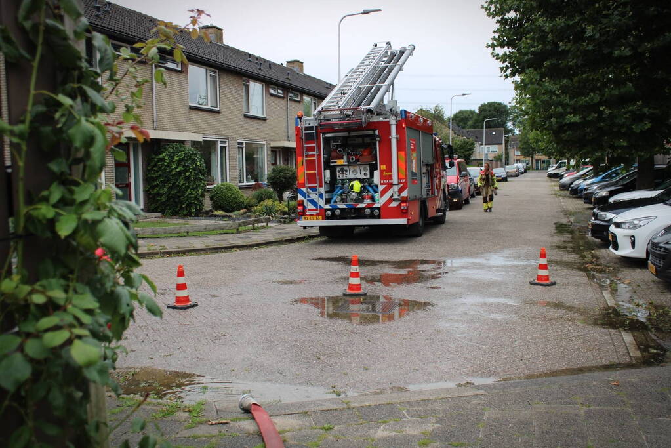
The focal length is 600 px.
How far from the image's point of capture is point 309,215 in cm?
1476

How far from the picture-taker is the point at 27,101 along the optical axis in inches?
83.7

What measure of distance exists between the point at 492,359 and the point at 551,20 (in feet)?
44.4

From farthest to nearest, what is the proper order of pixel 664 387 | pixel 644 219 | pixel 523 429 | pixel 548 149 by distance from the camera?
1. pixel 548 149
2. pixel 644 219
3. pixel 664 387
4. pixel 523 429

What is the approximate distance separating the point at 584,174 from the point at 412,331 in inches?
1435

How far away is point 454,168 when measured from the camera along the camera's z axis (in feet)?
88.8

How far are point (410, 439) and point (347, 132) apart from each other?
1092 cm

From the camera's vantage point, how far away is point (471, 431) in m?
4.07

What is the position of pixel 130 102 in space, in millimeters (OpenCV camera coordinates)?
(-977, -579, 2885)

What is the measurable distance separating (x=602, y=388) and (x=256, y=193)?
19111 mm

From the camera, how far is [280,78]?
95.1 feet

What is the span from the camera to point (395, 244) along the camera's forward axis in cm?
1460

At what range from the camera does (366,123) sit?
13906 millimetres

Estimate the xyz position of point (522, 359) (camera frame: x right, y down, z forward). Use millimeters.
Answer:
(1809, 1308, 5848)

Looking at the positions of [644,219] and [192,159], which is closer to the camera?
[644,219]

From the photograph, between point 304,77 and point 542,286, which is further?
point 304,77

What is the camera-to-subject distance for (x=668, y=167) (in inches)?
809

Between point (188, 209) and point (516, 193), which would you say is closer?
point (188, 209)

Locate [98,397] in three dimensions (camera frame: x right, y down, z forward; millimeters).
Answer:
(-1035, 760, 2641)

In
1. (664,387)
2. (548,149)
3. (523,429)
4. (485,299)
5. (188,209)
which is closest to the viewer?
(523,429)

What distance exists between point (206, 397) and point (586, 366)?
344 centimetres

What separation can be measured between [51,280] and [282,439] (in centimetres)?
246

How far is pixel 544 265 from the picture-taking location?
951 centimetres
